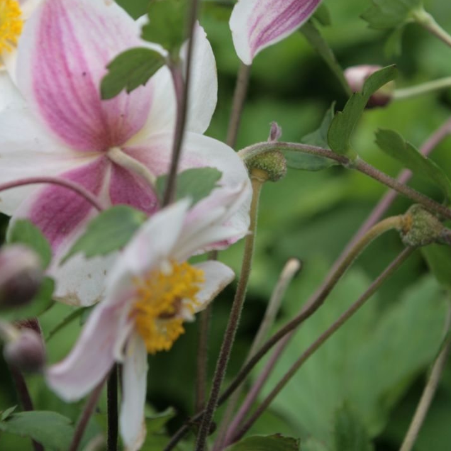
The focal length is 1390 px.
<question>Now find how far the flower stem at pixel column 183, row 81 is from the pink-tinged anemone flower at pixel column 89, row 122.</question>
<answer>~0.038 metres</answer>
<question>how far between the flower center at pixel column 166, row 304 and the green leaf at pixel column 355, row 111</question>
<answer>~0.084 metres</answer>
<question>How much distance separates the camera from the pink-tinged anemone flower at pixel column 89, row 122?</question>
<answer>~0.331 metres</answer>
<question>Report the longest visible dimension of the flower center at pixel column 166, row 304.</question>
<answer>~0.021 metres</answer>
